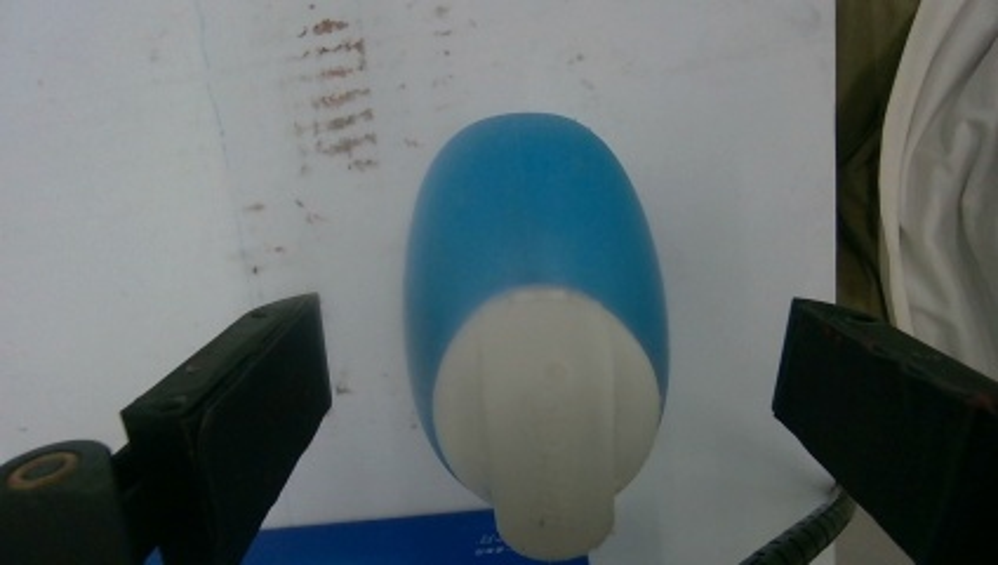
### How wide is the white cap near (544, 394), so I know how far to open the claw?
roughly 3 cm

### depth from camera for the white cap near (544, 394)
roughly 6 cm

